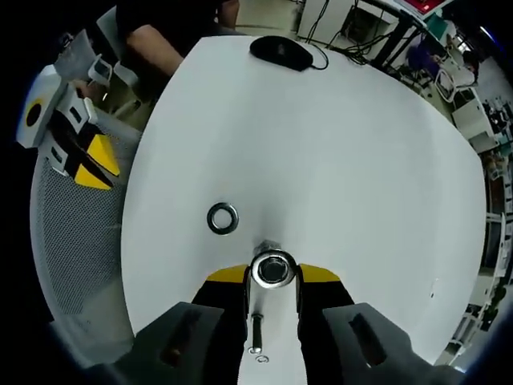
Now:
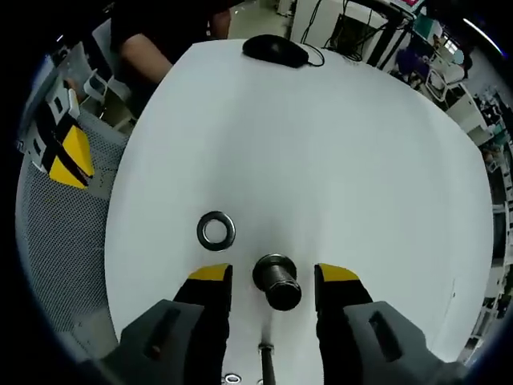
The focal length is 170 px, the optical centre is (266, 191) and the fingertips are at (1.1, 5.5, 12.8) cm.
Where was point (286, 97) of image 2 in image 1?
[288, 102]
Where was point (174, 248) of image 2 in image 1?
[186, 232]
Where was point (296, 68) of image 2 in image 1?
[300, 71]
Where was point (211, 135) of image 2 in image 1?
[218, 136]
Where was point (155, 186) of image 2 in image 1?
[169, 180]
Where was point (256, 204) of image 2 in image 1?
[256, 198]
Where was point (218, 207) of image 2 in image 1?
[224, 199]
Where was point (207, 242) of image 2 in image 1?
[215, 227]
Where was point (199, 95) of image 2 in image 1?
[208, 95]
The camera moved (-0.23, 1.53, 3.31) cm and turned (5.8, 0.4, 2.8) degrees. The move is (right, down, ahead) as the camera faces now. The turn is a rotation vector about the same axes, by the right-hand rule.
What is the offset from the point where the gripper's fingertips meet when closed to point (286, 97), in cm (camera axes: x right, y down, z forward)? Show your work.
Match in image 1: (288, 102)
Lens distortion: noticeable, but triangulation still works here
With the camera's turn undone = (288, 102) rotated by (-5.8, -0.4, -2.8) degrees = (282, 122)
Disparity in y = 122 − 97 = 25 px
Pixels from centre = 122 − 191 = -69 px
Depth = (focal length × move down − pixels from centre × move ahead) / disparity = (170 × 1.53 − (-69) × 3.31) / 25 = (260.1 − (-228.39)) / 25 = 488.49 / 25 = 19.5 cm
Right of the camera ≈ 2.6 cm
Down from the camera ≈ -12.3 cm
Offset = (right, down, depth) − fingertips = (2.6, -12.3, 19.5) − (1.1, 5.5, 12.8) = (1.5, -17.8, 6.7) cm
Would the fingertips close on that exact spot? no
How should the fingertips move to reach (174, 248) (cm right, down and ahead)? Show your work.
Match in image 1: (186, 232)
Lens distortion: too large to triangulate
Depth by eye ≈ 14.0 cm
Right of the camera ≈ -8.9 cm
Down from the camera ≈ 5.5 cm
Offset = (right, down, depth) − fingertips = (-8.9, 5.5, 14.0) − (1.1, 5.5, 12.8) = (-10.0, 0.0, 1.2) cm
Would the fingertips close on that exact spot? no
